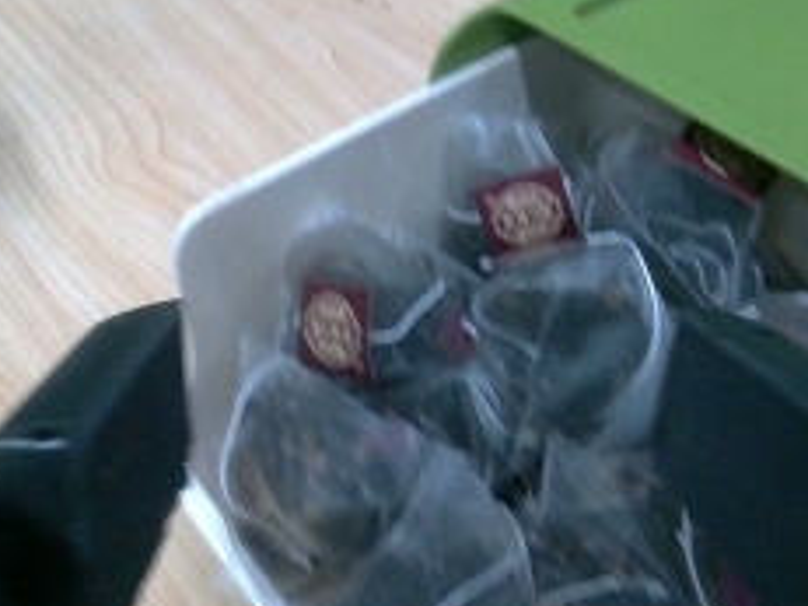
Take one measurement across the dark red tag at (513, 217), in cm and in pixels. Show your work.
True size: about 2.0 cm
Endpoints: (483, 226), (567, 202)
Size in the image = sqrt((567 - 483)^2 + (226 - 202)^2) = 87 px
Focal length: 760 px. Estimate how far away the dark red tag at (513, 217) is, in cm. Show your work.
Depth = focal length * true size / size in the image = 760 * 2.0 / 87 = 17.5 cm
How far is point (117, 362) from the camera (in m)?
0.08
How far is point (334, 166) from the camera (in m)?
0.16
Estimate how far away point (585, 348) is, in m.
0.15
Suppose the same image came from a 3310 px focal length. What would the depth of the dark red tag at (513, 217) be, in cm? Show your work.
Depth = focal length * true size / size in the image = 3310 * 2.0 / 87 = 76.1 cm
